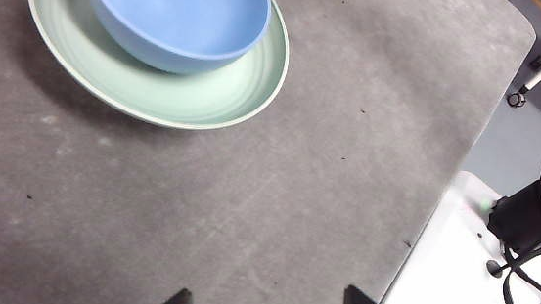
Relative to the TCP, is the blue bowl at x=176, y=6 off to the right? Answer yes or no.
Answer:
No
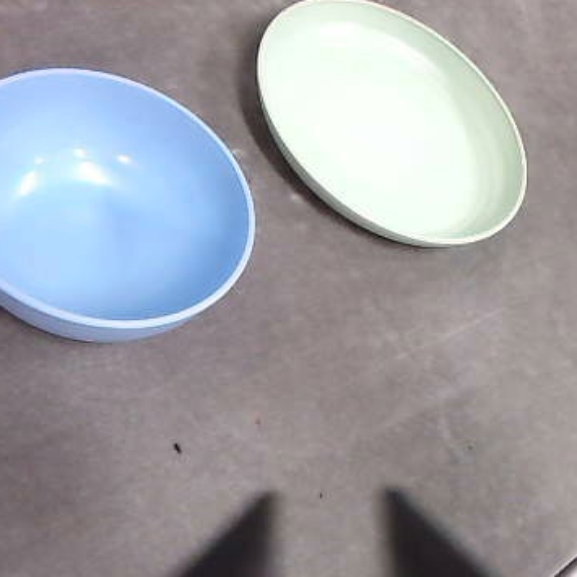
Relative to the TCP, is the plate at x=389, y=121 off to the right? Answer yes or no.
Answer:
Yes
